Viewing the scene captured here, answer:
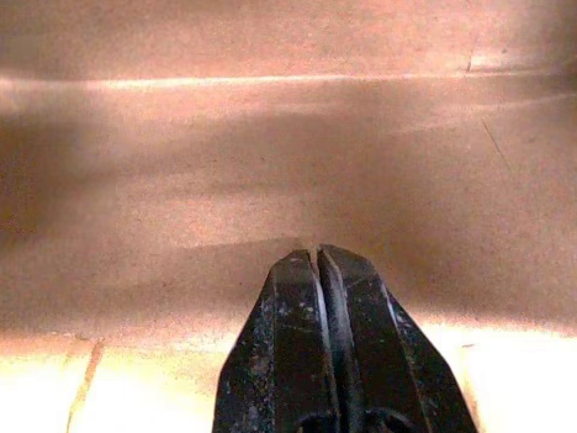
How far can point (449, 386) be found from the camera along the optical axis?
6.6cm

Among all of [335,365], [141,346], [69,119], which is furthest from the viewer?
[69,119]

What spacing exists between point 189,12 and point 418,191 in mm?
90

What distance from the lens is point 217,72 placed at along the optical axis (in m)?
0.16

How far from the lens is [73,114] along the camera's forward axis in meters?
0.16

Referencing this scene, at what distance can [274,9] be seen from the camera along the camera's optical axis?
0.487 ft

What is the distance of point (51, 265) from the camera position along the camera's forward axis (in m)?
0.11

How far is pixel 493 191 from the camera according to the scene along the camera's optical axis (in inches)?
4.97

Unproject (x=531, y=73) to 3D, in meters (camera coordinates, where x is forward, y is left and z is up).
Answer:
(0.157, -0.078, 0.046)

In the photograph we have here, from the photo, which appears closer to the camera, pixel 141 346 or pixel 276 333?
pixel 276 333

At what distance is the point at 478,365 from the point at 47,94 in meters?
0.16

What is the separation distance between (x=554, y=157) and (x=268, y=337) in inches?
4.06

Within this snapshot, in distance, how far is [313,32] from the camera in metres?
0.15

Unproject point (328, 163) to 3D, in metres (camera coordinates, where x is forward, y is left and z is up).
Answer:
(0.137, -0.011, 0.015)

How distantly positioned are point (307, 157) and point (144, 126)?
55 mm

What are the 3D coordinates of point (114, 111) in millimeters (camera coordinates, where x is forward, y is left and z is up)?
(162, 59, 35)

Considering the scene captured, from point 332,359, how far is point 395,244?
2.03 inches

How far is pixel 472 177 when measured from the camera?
13.0 centimetres

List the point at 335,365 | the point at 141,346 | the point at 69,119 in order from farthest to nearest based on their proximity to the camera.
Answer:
1. the point at 69,119
2. the point at 141,346
3. the point at 335,365

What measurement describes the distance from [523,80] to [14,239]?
0.16 metres

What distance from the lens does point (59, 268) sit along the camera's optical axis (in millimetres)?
114

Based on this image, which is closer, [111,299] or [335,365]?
[335,365]

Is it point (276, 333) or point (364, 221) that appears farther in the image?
point (364, 221)
